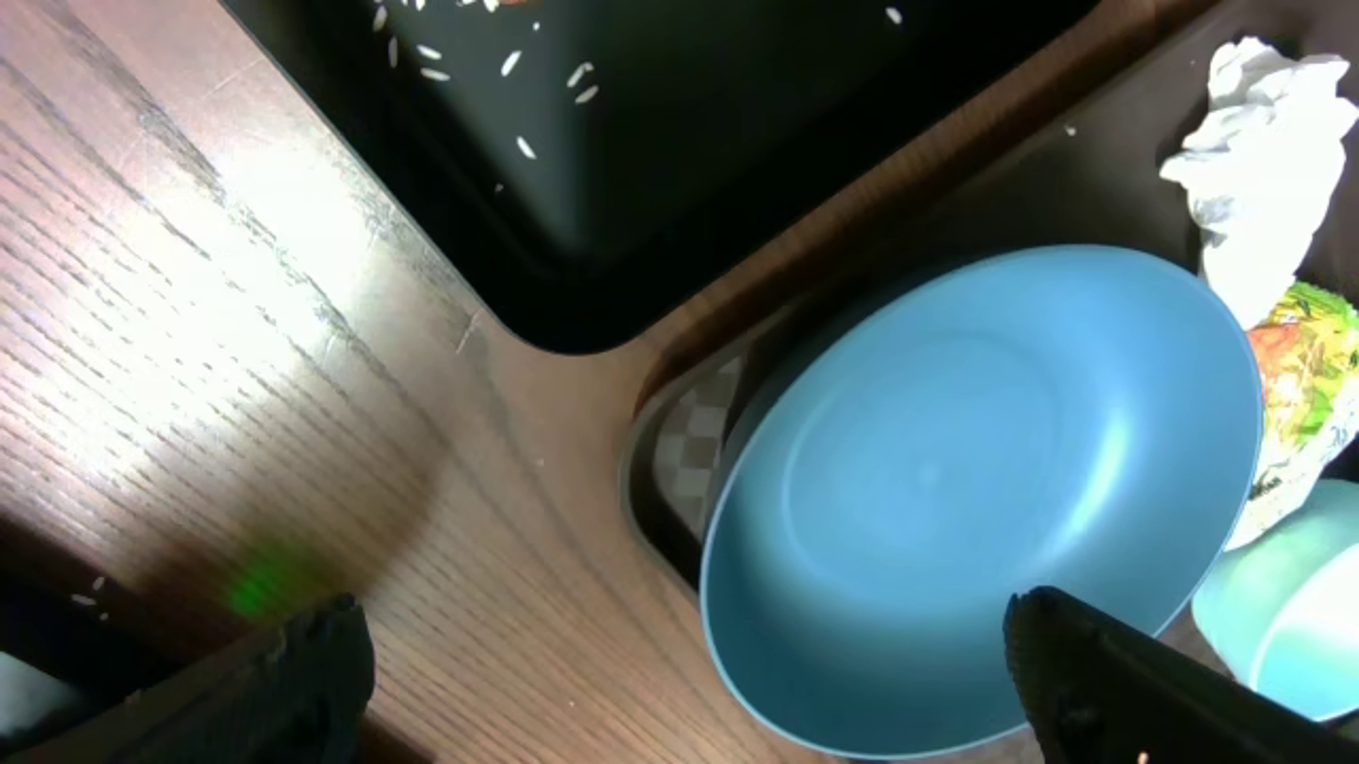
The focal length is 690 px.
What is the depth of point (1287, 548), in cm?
28.8
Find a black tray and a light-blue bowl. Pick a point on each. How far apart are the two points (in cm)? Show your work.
Black tray: pixel (761, 96), depth ≈ 20.0 cm
Light-blue bowl: pixel (1003, 448), depth ≈ 27.0 cm
Difference across the image ≈ 15.0 cm
Depth difference = 27.0 - 20.0 = 7.0 cm
Total distance = sqrt(difference across the image^2 + depth difference^2) = sqrt(15.0^2 + 7.0^2) = 16.6 cm
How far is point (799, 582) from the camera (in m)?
0.273
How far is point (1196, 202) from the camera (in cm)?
23.4
